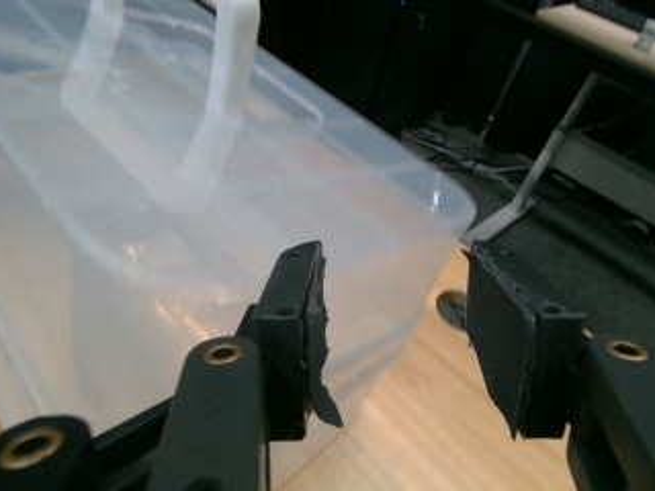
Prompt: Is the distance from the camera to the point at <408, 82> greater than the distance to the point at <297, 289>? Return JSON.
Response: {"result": true}

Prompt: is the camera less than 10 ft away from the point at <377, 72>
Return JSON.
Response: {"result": true}

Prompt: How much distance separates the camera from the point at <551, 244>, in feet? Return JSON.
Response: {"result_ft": 5.3}

